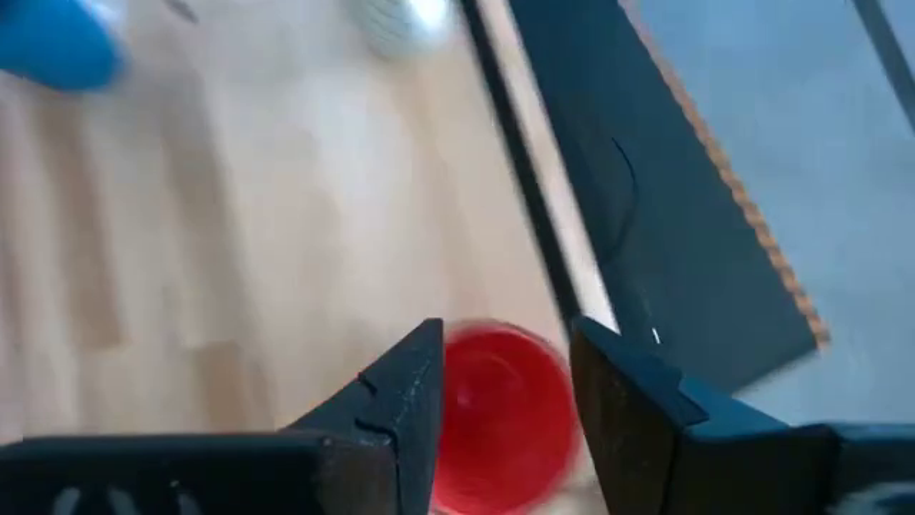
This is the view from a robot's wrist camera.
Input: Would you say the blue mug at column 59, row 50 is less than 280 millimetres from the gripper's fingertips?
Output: No.
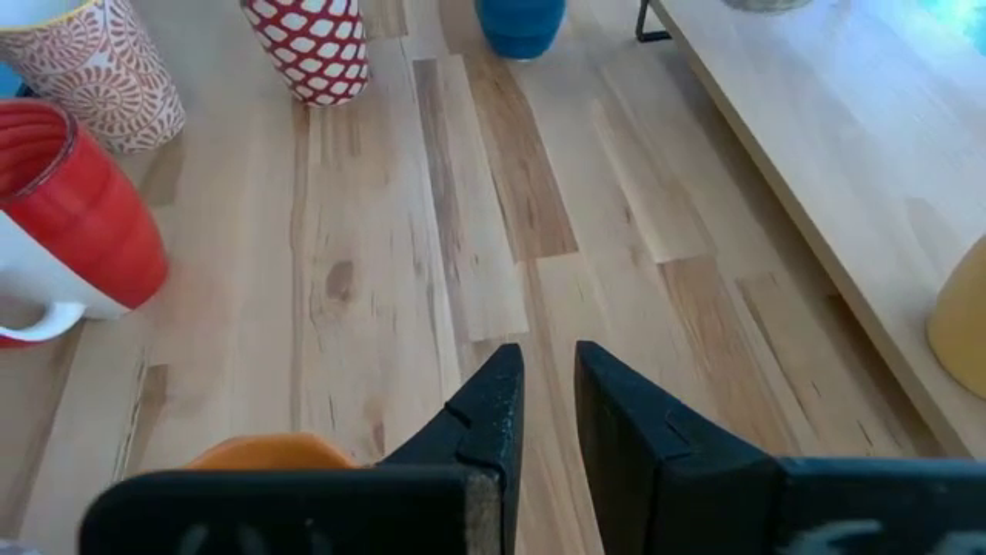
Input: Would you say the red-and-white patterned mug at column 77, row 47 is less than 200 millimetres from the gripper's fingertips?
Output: No.
